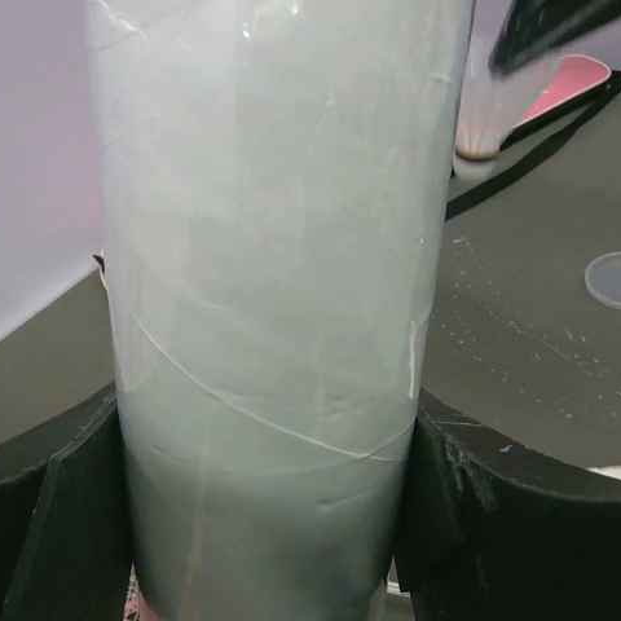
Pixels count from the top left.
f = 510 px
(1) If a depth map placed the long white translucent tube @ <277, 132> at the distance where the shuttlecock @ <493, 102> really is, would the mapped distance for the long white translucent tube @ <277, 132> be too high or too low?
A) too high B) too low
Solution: A)
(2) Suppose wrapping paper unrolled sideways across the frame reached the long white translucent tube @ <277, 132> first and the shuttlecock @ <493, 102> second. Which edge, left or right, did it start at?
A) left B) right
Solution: A)
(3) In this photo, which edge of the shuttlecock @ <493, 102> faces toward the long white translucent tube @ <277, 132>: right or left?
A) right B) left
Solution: B)
